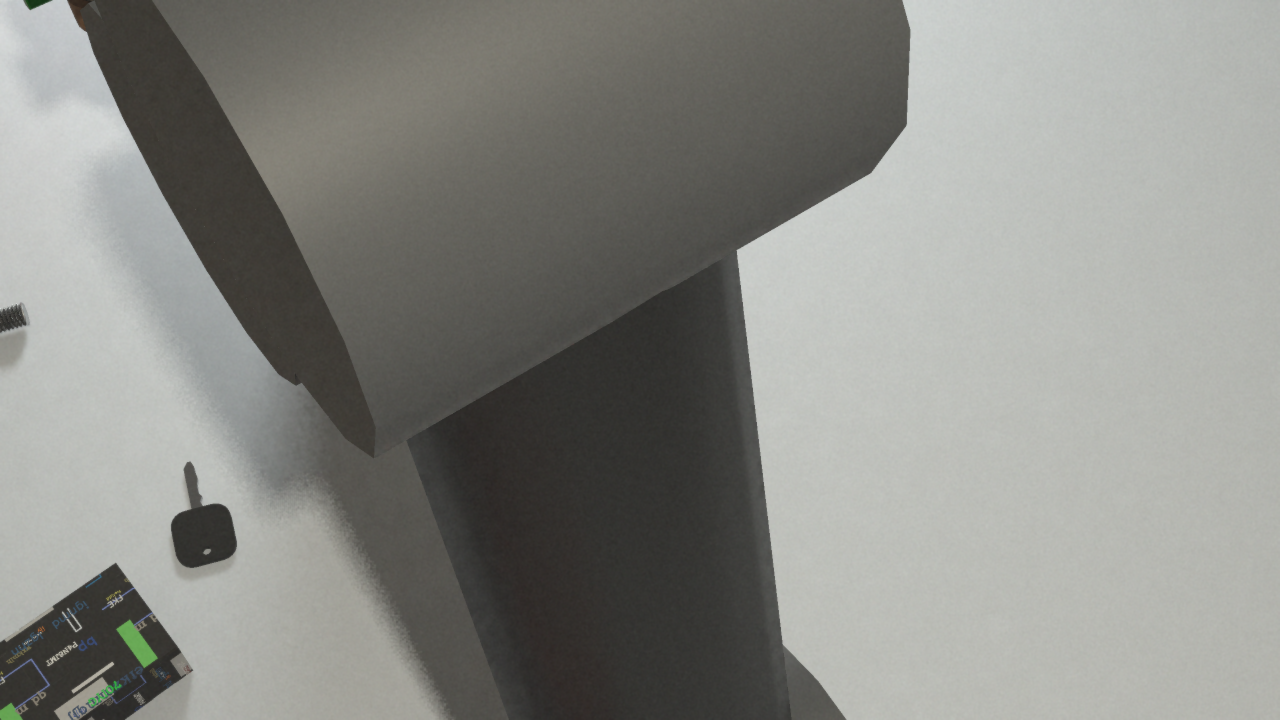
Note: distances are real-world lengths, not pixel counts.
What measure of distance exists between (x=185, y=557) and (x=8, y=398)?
124mm

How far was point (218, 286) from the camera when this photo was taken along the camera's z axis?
0.487 m

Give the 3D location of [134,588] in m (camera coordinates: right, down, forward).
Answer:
(-0.219, 0.099, 0.758)

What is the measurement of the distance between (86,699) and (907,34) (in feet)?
1.778

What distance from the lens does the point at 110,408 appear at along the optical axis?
0.833 meters

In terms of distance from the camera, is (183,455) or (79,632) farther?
(183,455)

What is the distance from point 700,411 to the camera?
0.378 meters

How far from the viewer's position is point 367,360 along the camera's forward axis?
290 millimetres

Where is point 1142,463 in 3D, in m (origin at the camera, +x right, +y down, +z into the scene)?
(0.240, 0.049, 0.835)

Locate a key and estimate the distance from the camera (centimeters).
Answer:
(202, 528), 80.2 centimeters

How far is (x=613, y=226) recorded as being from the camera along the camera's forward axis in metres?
0.304

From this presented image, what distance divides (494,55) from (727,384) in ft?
0.401

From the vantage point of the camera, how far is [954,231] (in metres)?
0.892

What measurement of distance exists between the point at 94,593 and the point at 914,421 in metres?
0.384

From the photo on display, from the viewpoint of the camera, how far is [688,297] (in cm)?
35.2

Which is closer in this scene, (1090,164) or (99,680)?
(99,680)

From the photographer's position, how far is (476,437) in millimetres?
366

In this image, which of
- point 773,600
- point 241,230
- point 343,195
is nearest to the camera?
point 343,195
